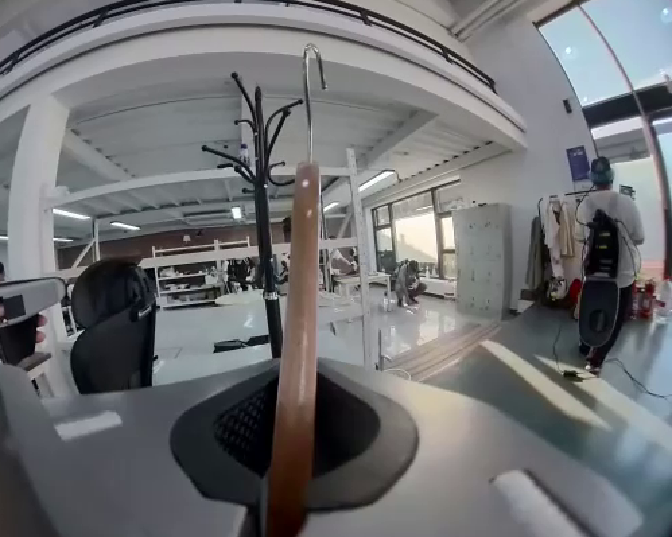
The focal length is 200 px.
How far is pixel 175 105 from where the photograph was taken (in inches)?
45.92

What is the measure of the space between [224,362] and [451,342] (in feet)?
8.07

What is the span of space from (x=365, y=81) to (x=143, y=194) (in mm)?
1721

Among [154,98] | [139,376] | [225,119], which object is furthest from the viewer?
[225,119]

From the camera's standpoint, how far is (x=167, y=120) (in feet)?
4.27

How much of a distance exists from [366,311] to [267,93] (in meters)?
2.02

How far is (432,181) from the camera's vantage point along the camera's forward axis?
13.323ft

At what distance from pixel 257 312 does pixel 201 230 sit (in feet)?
13.58

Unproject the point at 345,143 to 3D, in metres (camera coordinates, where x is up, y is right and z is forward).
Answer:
(1.798, 0.173, 2.653)

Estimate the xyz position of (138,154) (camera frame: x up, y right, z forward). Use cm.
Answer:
(143.0, -242.5, 160.4)

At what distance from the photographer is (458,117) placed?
5.540ft

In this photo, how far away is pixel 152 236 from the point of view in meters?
3.74

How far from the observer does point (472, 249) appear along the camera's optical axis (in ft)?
10.66

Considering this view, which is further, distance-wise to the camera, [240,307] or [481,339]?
[481,339]

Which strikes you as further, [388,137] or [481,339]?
[388,137]

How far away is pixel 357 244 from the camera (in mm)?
1180

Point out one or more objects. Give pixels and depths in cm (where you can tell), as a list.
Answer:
- hanger [294, 366]
- coat rack [263, 232]: 61.4 cm

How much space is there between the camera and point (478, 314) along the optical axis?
3.25 meters
